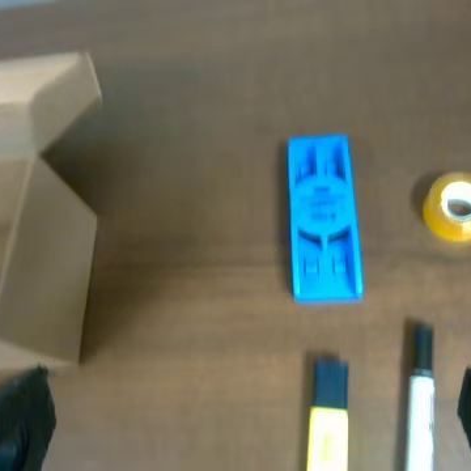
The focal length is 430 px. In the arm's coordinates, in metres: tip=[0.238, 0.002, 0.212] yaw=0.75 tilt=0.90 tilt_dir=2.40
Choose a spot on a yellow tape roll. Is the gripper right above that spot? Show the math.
Yellow tape roll: at (463, 204)
Where the gripper would land: (295, 429)
Gap right in the image ≈ 0.145 m
Gap up in the image ≈ 0.170 m
Image right, in the arm's axes = (cos(yaw), sin(yaw)) = (cos(0.75), sin(0.75)) = (0.732, 0.682)
Image up, in the arm's axes = (-sin(yaw), cos(yaw)) = (-0.682, 0.732)
Move = gap right * image right + gap up * image up = 0.145 * (0.732, 0.682) + 0.170 * (-0.682, 0.732) = (-0.010, 0.223) m
Target = tip + move = (0.238, 0.002) + (-0.010, 0.223) = (0.228, 0.225) m
Length of the move = sqrt((-0.010)^2 + 0.223^2) = 0.223 m
Lined up (within 0.02 m)? 0.223 >= 0.02, so no
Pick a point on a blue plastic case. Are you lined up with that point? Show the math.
Blue plastic case: at (326, 261)
Where the gripper would land: (295, 429)
Gap right in the image ≈ 0.028 m
Gap up in the image ≈ 0.123 m
Image right, in the arm's axes = (cos(yaw), sin(yaw)) = (cos(0.75), sin(0.75)) = (0.732, 0.682)
Image up, in the arm's axes = (-sin(yaw), cos(yaw)) = (-0.682, 0.732)
Move = gap right * image right + gap up * image up = 0.028 * (0.732, 0.682) + 0.123 * (-0.682, 0.732) = (-0.063, 0.109) m
Target = tip + move = (0.238, 0.002) + (-0.063, 0.109) = (0.175, 0.111) m
Length of the move = sqrt((-0.063)^2 + 0.109^2) = 0.126 m
Lined up (within 0.02 m)? 0.126 >= 0.02, so no
